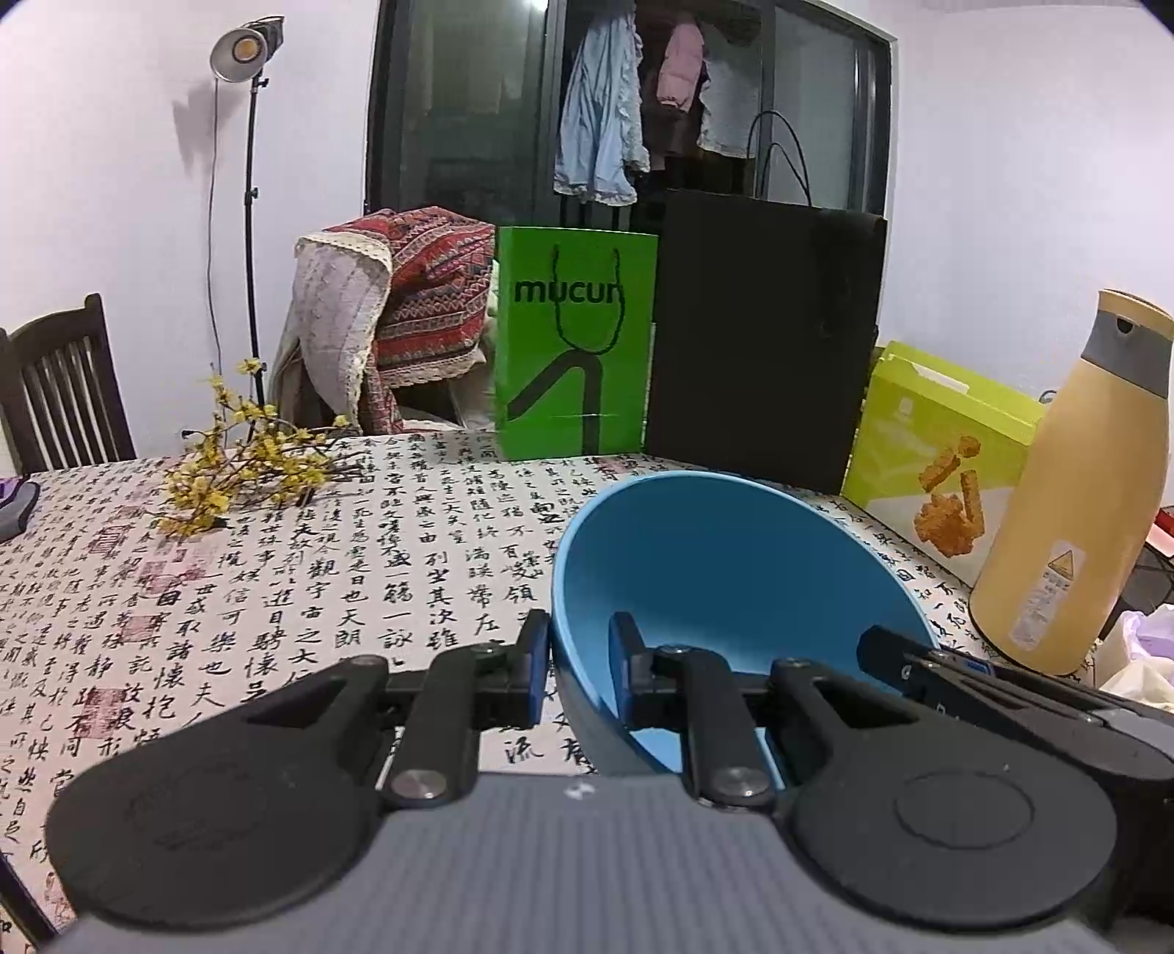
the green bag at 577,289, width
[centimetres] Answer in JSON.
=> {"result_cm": 18.2}
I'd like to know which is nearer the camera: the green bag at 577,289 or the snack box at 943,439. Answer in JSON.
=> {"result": "snack box"}
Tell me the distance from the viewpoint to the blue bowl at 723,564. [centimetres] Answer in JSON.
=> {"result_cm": 23.8}
